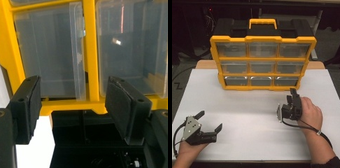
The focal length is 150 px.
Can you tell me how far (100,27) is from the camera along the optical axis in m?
0.172

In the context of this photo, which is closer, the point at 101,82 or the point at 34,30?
the point at 34,30

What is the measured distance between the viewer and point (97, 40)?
177 mm

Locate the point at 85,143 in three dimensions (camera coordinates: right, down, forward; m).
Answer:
(0.004, 0.469, 1.218)

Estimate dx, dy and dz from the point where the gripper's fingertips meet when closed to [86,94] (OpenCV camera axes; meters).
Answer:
(0.011, 0.008, 0.090)

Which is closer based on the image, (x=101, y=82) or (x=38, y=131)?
(x=101, y=82)

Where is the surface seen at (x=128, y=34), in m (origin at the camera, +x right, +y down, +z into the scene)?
(0.048, -0.055, 0.178)

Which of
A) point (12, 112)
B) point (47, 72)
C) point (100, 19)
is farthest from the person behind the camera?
point (47, 72)

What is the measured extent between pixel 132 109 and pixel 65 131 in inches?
48.44

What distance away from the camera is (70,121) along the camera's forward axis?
1.317m

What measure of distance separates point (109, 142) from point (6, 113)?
127.6 centimetres

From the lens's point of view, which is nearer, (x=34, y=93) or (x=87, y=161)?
(x=34, y=93)

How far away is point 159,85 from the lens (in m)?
0.195

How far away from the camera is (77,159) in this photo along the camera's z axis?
1.254 metres

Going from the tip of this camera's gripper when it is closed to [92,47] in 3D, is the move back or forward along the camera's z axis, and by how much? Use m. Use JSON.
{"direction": "forward", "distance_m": 0.064}

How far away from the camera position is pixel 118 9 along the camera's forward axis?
0.549 feet

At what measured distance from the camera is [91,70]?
185 millimetres

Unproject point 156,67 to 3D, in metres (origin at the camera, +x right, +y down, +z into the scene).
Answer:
(0.083, -0.019, 0.191)

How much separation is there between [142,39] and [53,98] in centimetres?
13.1

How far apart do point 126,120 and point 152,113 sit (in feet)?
0.042

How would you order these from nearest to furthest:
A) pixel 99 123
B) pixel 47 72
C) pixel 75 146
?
pixel 47 72
pixel 75 146
pixel 99 123

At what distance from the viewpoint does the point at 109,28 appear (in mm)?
174

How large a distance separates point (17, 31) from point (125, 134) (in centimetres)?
16.3

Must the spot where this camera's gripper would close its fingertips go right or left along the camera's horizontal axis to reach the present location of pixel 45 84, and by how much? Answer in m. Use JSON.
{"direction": "left", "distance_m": 0.044}

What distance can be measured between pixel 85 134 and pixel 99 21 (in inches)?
46.27

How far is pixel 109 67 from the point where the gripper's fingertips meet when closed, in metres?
0.090

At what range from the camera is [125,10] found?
16.8 centimetres
